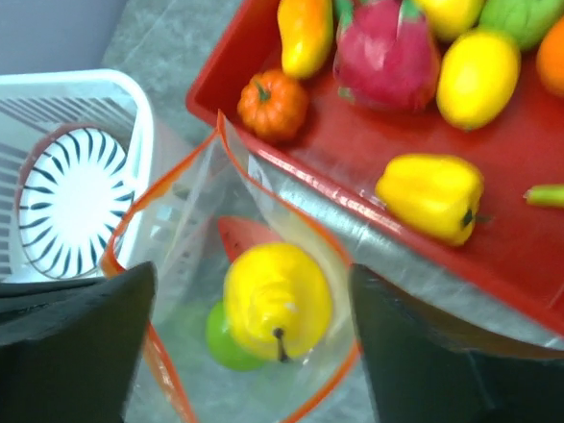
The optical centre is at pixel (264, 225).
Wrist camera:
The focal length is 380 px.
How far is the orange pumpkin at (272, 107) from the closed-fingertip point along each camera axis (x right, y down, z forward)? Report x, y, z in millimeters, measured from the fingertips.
(14, -149, 265)
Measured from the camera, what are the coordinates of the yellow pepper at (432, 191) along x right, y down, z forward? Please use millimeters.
(144, -29, 321)
